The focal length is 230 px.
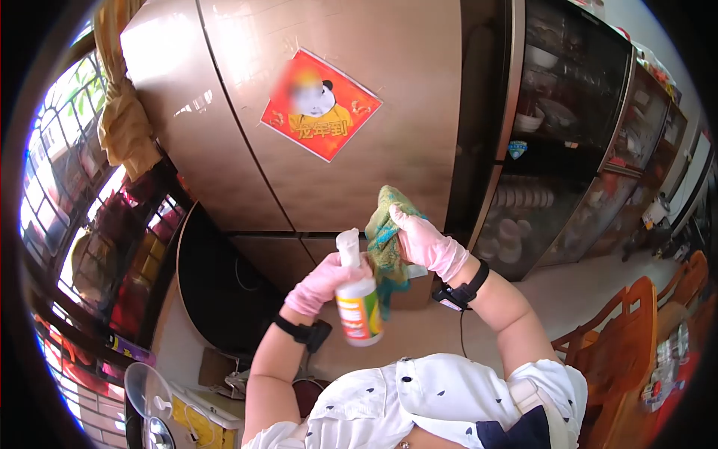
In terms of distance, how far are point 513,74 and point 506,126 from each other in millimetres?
171

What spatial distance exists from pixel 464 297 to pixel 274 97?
548 mm

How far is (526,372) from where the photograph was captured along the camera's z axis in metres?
0.188

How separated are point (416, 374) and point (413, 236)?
20.9 centimetres

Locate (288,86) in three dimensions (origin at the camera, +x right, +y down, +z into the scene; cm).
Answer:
(-17.2, -29.0, 38.8)

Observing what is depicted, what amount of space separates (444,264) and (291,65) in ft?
1.519

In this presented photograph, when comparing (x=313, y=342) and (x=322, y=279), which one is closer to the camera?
(x=322, y=279)

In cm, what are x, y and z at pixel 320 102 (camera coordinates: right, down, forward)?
(-10.8, -25.9, 42.0)

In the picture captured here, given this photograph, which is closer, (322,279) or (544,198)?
(322,279)

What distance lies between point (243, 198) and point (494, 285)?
721 mm

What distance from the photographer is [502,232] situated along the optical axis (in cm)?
116.2

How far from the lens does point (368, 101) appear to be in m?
0.415

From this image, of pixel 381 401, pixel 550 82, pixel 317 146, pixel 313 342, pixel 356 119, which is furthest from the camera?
pixel 550 82

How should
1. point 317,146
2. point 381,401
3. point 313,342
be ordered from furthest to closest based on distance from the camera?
point 317,146 → point 313,342 → point 381,401

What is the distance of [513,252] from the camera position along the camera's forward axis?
4.116 ft

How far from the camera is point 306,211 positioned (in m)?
0.709

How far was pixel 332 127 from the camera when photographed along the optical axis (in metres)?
0.466

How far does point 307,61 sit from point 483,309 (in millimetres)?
556

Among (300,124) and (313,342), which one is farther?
(300,124)

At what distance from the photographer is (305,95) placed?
405 mm

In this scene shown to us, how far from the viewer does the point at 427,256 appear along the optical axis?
1.178 ft

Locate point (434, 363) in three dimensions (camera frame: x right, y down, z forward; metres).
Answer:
(0.087, 0.189, 0.273)

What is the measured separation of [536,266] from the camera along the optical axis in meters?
1.310
